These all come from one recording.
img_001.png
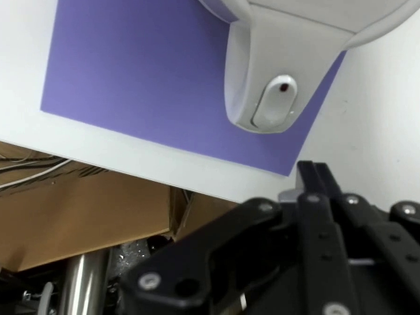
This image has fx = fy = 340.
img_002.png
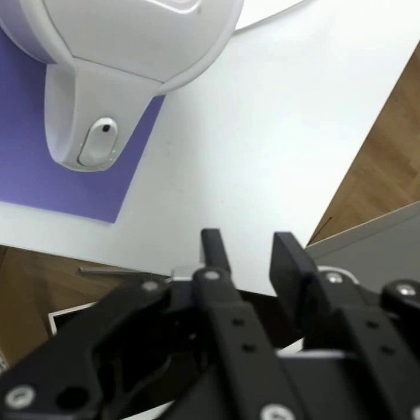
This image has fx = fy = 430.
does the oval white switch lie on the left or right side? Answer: left
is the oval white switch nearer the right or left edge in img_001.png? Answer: right
